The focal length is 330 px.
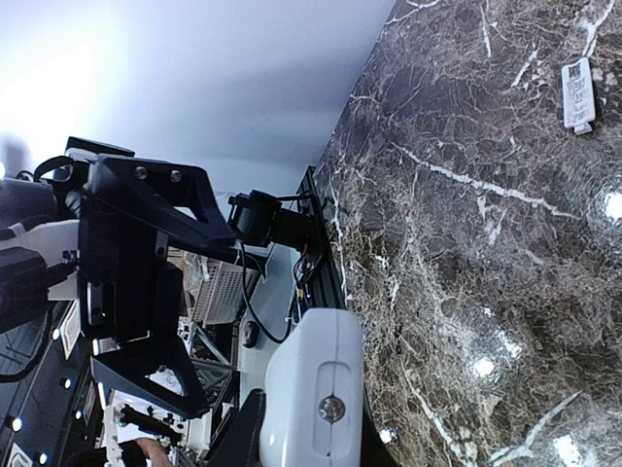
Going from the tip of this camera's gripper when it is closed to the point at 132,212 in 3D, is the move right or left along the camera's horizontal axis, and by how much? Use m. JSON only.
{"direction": "left", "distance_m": 0.077}

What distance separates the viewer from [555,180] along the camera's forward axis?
16.8 cm

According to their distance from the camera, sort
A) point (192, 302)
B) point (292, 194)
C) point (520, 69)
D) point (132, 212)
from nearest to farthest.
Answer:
point (132, 212), point (520, 69), point (292, 194), point (192, 302)

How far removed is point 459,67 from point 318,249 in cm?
33.7

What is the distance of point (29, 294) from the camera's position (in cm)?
13.0

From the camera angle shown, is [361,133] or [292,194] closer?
[361,133]

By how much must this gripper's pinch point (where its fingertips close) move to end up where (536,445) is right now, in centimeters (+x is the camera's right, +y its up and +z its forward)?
(13.0, -6.4, 3.3)

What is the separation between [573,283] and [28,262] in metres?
0.293

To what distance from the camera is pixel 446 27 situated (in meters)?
0.328

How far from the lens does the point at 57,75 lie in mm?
550

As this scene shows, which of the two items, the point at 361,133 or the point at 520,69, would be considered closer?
the point at 520,69

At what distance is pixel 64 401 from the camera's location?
410.7cm

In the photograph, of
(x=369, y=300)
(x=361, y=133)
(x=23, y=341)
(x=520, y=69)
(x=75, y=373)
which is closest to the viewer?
(x=520, y=69)

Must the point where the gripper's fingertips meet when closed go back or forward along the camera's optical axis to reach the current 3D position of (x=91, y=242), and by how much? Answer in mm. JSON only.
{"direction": "forward", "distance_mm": 63}

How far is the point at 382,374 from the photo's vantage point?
28.8cm

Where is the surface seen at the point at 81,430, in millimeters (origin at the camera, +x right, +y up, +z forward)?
(-3755, -3336, 4119)

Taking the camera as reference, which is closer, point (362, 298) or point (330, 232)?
point (362, 298)

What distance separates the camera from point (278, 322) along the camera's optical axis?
0.623 m

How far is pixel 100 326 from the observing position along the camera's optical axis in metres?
0.178

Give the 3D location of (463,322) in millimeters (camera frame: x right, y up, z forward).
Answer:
(117, -64, 217)

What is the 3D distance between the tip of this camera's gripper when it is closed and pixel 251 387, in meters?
0.652

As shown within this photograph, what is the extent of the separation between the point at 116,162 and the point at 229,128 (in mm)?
568

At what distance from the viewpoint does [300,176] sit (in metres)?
0.758

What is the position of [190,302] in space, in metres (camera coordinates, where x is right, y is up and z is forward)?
(-0.359, -0.218, 1.013)

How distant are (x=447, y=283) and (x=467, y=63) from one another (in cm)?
22.1

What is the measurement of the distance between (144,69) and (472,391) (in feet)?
2.425

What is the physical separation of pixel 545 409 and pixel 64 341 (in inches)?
229.47
